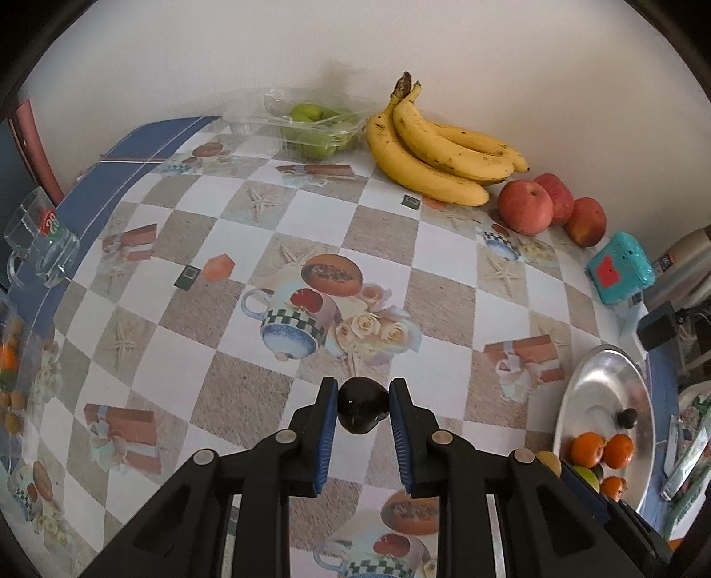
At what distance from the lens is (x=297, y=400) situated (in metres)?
0.182

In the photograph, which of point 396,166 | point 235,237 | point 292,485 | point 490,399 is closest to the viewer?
point 292,485

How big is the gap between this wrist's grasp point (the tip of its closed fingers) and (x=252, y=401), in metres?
0.093

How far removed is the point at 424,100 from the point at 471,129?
3.20 inches

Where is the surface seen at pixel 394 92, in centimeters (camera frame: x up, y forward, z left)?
(27.2, 25.4, -4.2)

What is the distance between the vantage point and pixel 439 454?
7.0 centimetres

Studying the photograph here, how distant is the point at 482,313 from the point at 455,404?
8.9cm

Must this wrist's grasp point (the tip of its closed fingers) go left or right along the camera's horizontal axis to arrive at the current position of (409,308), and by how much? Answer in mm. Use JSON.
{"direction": "right", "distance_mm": 41}

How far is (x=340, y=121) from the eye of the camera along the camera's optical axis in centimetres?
27.7

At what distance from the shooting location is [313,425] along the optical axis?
8.4 centimetres

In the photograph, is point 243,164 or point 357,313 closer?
point 357,313

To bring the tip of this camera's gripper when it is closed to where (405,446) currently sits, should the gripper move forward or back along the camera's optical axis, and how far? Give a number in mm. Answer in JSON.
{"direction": "back", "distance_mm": 51}

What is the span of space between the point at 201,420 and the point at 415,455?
0.536 feet

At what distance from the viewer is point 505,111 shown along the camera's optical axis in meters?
0.271

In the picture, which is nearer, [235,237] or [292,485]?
[292,485]

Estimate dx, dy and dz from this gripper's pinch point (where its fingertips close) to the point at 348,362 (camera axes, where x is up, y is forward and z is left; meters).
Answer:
(-0.002, 0.069, 0.008)

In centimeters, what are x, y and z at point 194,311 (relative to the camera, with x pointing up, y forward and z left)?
(0.1, 19.9, 13.8)

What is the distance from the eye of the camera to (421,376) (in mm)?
201

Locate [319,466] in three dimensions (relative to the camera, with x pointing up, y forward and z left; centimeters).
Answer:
(-4.5, 7.1, 1.2)

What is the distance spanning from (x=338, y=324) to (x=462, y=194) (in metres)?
0.205

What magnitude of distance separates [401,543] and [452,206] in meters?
0.339

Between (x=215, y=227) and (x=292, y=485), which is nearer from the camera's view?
(x=292, y=485)

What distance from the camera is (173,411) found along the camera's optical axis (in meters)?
0.161

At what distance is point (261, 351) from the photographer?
194 mm

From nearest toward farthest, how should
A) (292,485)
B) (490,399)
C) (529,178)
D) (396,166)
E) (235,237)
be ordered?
(292,485) → (490,399) → (235,237) → (396,166) → (529,178)

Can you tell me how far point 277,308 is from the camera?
21.1 cm

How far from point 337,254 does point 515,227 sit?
222mm
